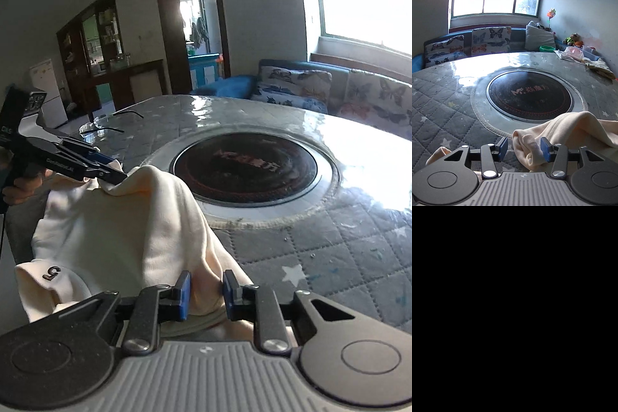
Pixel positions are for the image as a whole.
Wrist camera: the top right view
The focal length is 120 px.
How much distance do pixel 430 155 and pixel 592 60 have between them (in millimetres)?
1854

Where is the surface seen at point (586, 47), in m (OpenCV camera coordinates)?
(1.031, -0.844, 1.362)

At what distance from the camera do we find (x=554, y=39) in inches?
80.03

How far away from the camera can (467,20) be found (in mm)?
1758

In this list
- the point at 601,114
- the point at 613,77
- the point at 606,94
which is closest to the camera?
the point at 601,114

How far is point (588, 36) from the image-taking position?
1462mm

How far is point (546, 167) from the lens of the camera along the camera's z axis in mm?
140

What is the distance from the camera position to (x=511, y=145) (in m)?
0.181

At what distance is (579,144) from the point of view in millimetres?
159

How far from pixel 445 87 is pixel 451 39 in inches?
58.38

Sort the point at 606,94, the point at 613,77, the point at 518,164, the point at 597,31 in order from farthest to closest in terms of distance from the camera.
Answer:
the point at 597,31 > the point at 613,77 > the point at 606,94 > the point at 518,164

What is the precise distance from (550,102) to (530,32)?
189.8 centimetres

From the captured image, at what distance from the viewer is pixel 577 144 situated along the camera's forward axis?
0.159 meters

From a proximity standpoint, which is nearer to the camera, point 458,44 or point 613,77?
point 613,77

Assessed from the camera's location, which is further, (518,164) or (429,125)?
(429,125)

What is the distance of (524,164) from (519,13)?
117.80 inches

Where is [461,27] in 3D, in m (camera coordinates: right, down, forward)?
(-0.935, -1.305, 1.553)

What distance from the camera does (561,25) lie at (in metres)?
1.876

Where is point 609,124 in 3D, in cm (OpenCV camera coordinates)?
(18.2, 3.9, 17.2)

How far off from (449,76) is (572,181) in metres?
0.425

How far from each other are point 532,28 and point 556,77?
180.4 centimetres

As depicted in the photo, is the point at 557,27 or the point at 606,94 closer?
the point at 606,94

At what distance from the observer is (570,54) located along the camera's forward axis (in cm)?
63.0
